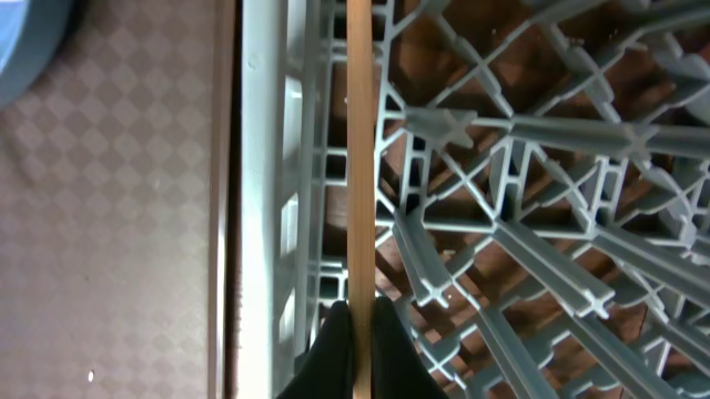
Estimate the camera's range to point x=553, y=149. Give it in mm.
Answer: 184 mm from the camera.
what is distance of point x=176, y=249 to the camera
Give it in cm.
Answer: Somewhere near 21.0 cm.
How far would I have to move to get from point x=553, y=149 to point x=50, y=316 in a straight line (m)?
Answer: Best guess: 0.310 m.
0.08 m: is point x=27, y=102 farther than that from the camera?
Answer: yep
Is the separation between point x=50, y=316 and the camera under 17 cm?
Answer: nope
